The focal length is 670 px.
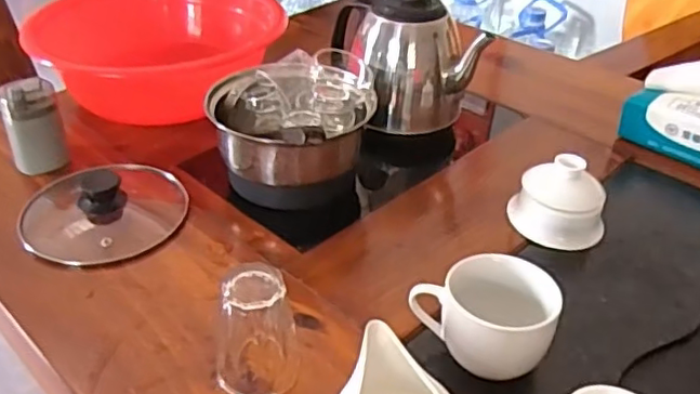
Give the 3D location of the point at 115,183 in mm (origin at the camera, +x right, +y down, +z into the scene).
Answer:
(-220, -13, 612)

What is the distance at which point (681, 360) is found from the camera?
1.691 feet

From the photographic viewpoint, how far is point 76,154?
2.360 feet

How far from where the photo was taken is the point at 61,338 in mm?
504

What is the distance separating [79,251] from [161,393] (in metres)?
0.19

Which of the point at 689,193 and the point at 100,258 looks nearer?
the point at 100,258

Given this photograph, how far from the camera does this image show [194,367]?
48.3cm

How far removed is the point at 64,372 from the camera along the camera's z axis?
479 millimetres

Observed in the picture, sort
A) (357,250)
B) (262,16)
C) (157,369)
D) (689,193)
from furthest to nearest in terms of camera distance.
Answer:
(262,16) > (689,193) > (357,250) > (157,369)

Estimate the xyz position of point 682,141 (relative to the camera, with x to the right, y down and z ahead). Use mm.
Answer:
(344, -58, 716)

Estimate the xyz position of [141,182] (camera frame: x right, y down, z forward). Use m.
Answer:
(-0.207, -0.014, 0.649)

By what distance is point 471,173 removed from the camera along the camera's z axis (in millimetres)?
691

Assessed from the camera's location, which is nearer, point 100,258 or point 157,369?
point 157,369

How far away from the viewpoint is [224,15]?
88.6cm

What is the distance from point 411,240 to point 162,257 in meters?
0.22

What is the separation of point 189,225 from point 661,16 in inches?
57.18

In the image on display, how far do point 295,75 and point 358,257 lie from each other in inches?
8.28

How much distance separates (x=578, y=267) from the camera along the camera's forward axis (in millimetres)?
594

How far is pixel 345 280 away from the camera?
565 mm

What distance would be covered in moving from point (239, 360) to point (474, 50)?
15.70 inches

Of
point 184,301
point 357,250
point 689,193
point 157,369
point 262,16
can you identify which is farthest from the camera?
point 262,16

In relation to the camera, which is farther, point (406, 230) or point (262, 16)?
point (262, 16)

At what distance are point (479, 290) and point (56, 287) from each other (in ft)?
1.12
